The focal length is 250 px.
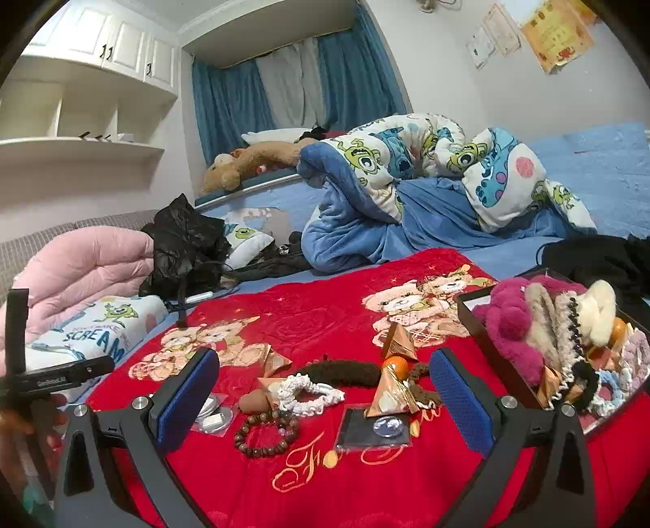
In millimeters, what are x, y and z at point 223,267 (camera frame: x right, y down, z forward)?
(-505, -37, 1194)

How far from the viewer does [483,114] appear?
1.028 metres

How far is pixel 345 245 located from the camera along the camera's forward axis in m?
0.913

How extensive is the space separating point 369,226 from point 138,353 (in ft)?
2.909

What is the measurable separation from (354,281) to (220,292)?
25.09 inches

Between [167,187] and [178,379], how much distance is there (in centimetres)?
188.6

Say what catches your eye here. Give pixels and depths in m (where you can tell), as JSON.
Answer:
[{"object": "brown bead bracelet", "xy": [266, 433]}, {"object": "gold pyramid packet", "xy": [390, 396], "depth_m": 0.229}, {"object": "dark brown furry band", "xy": [339, 373]}, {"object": "black tray", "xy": [494, 341], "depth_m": 0.222}]

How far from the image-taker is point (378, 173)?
871mm

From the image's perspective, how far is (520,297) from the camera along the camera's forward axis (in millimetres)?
229

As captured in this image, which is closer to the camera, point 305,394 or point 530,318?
point 530,318

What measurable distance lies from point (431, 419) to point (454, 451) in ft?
0.155

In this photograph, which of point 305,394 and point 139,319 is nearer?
point 305,394

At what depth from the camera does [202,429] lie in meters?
0.252

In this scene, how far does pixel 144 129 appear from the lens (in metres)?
1.301

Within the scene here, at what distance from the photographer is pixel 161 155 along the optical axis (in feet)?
4.621

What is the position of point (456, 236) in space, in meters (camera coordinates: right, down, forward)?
(0.481, -0.141, 0.811)

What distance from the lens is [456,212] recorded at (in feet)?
2.705

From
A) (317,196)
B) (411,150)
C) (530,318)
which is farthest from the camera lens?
(317,196)
